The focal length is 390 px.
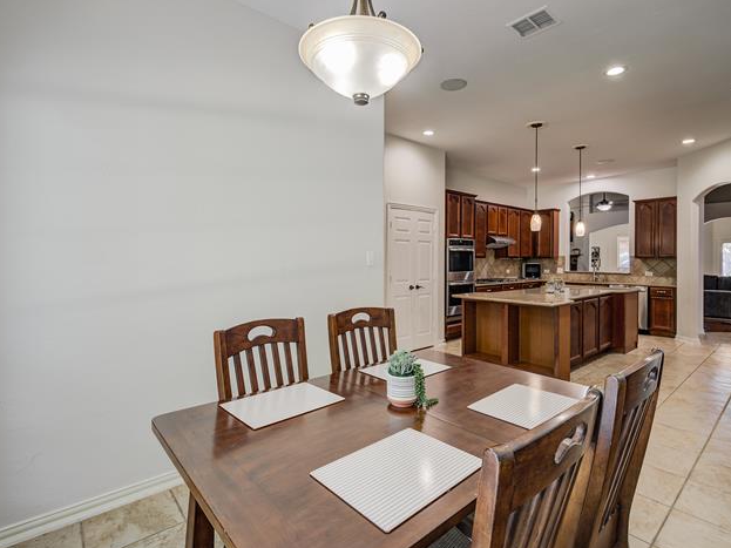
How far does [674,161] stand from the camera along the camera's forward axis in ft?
19.7

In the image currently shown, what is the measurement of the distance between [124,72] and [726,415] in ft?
15.7

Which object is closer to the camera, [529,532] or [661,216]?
[529,532]

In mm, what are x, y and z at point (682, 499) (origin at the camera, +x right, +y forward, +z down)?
(1682, 2004, 1193)

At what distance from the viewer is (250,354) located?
1.75 m

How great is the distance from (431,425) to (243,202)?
1.82m

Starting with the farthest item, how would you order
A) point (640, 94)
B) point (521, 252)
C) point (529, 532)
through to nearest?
point (521, 252) → point (640, 94) → point (529, 532)

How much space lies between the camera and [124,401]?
2125 mm

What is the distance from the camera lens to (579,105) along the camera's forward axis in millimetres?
3918

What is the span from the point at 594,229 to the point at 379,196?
823 cm

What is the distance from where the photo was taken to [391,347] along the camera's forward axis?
7.15 ft

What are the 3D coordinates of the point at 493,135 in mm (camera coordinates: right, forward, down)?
(1644, 4933, -1762)

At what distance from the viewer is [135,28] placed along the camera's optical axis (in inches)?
84.4

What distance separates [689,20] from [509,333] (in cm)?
295

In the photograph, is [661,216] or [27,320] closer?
[27,320]

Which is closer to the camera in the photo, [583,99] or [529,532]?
[529,532]

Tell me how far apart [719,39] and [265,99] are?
3.29 meters

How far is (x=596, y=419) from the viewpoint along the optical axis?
2.94ft

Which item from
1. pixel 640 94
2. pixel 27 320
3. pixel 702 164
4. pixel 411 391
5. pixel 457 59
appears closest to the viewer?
pixel 411 391

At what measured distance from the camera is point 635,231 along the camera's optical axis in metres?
6.62

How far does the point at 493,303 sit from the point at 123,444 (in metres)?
3.61

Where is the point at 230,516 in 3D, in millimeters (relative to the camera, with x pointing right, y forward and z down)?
(-286, 855, 520)

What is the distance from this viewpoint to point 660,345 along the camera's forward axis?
5619 millimetres
